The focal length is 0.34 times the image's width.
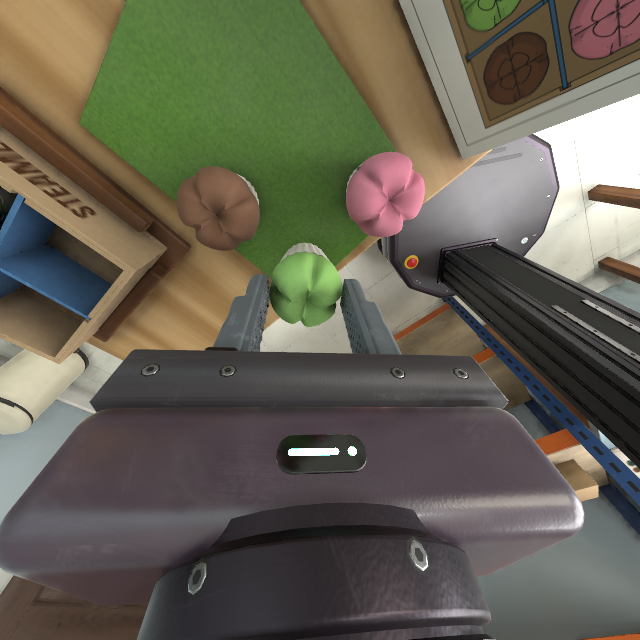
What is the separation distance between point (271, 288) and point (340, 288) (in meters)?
0.045

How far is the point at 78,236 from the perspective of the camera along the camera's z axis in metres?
0.158

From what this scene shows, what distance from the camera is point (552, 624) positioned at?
0.717 metres

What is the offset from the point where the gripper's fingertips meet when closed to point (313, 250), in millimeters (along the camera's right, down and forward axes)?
(5, -27, 2)

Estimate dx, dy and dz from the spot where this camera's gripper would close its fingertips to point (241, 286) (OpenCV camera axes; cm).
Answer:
(-7.1, -1.4, 8.7)

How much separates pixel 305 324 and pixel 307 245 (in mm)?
62

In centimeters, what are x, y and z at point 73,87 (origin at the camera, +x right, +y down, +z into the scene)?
(-16.2, -15.2, 16.0)

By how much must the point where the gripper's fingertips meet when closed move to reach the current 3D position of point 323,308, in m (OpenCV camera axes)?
(0.012, 0.013, -0.009)

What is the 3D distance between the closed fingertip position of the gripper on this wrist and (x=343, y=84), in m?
0.141

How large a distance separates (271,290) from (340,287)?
0.147 ft

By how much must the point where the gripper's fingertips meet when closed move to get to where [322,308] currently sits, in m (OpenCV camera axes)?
(0.011, 0.013, -0.009)

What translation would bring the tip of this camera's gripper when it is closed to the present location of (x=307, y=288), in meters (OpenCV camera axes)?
(0.002, 0.001, -0.018)

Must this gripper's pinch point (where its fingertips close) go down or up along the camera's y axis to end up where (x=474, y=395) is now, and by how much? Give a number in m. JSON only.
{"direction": "down", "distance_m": 0.042}

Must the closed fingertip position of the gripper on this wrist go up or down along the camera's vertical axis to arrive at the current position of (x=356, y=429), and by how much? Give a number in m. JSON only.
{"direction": "down", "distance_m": 0.046}

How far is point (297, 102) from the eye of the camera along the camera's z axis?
0.168m

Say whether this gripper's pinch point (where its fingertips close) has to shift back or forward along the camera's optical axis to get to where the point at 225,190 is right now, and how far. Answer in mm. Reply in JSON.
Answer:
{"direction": "back", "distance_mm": 20}

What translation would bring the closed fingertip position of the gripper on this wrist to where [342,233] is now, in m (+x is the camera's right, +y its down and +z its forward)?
(0.030, -0.058, 0.058)

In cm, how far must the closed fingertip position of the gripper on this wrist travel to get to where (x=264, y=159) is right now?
11.0

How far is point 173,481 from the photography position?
0.045 metres

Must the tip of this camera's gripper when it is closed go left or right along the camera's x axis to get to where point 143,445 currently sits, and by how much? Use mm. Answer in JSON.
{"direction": "left", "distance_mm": 27}
